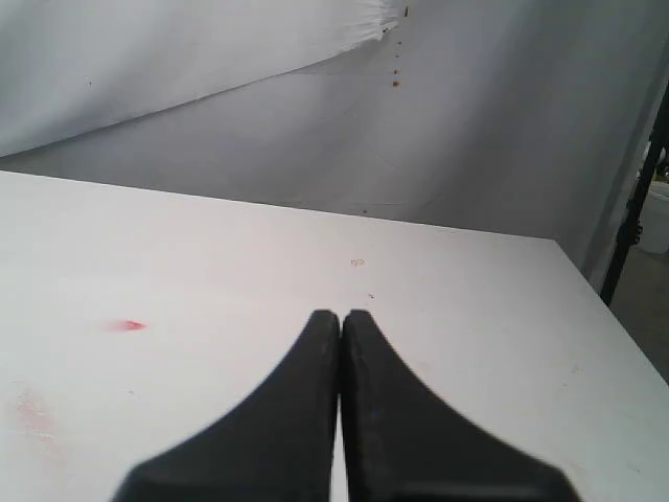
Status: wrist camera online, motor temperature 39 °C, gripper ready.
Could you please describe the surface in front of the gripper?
It is a white tabletop with a few reddish marks on it.
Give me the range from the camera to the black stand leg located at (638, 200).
81.8 cm.
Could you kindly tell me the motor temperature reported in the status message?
39 °C
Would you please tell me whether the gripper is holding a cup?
No, it isn't.
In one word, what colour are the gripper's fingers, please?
Black
